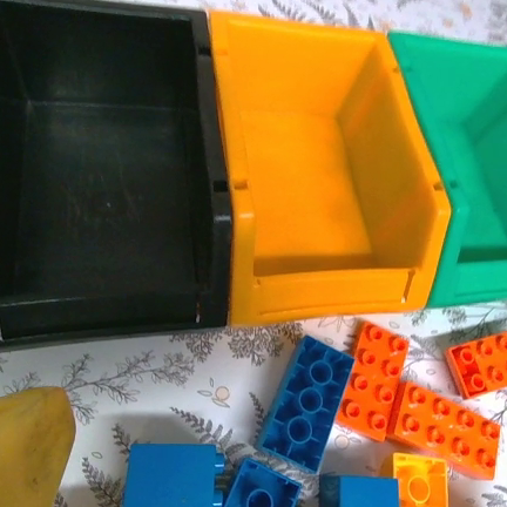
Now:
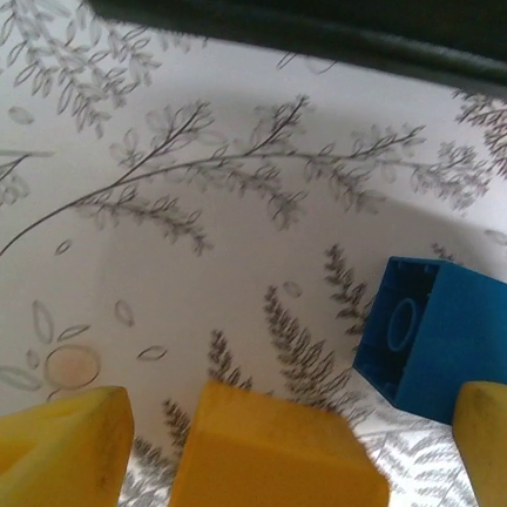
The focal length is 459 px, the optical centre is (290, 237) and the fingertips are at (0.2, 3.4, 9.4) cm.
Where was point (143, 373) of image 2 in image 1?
out of view
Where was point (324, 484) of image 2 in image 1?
out of view
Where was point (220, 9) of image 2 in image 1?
[33, 338]
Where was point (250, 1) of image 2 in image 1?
[42, 332]
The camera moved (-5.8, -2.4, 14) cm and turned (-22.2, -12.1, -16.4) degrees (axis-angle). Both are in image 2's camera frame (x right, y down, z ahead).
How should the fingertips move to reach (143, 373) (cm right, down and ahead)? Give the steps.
Match in image 1: out of view, so can't triangulate
Depth ≈ 11.5 cm
Right of the camera = (x - centre x) × depth / focal length = (143 - 290) × 11.5 / 459 = -3.7 cm
Down from the camera = (y - centre y) × depth / focal length = (373 - 237) × 11.5 / 459 = 3.4 cm
Offset = (right, down, depth) - fingertips = (-3.7, 3.4, 11.5) - (0.2, 3.4, 9.4) = (-3.9, 0.0, 2.1) cm
Between the fingers? no
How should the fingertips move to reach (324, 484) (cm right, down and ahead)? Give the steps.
Match in image 1: out of view, so can't triangulate
Depth ≈ 8.6 cm
Right of the camera = (x - centre x) × depth / focal length = (324 - 290) × 8.6 / 459 = 0.6 cm
Down from the camera = (y - centre y) × depth / focal length = (484 - 237) × 8.6 / 459 = 4.6 cm
Offset = (right, down, depth) - fingertips = (0.6, 4.6, 8.6) - (0.2, 3.4, 9.4) = (0.4, 1.2, -0.8) cm
Between the fingers? yes
